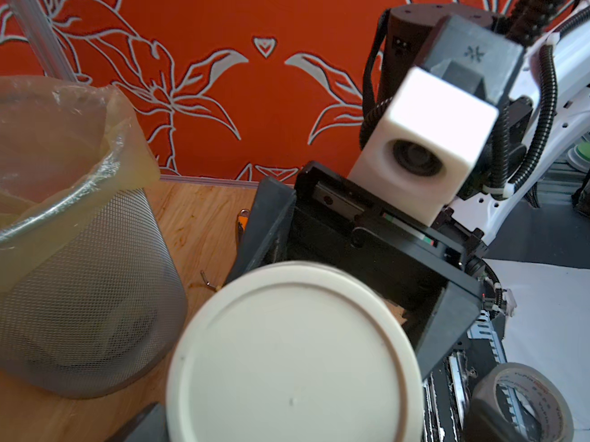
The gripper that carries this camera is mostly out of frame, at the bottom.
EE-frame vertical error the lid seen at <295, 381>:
0.02 metres up
